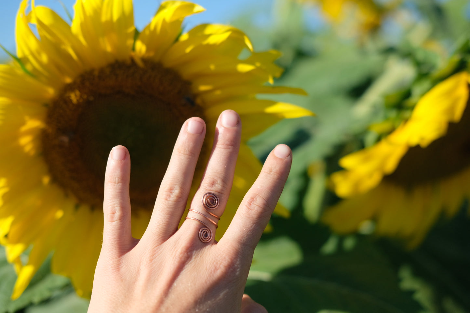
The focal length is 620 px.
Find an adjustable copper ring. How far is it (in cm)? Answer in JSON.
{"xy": [207, 206], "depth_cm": 40.5}
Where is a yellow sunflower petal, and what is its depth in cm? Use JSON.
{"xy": [206, 44], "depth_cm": 45.1}
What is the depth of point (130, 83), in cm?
47.8
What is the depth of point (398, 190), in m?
0.649
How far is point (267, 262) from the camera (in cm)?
59.5
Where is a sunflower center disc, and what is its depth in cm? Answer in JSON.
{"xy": [115, 123], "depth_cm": 50.4}
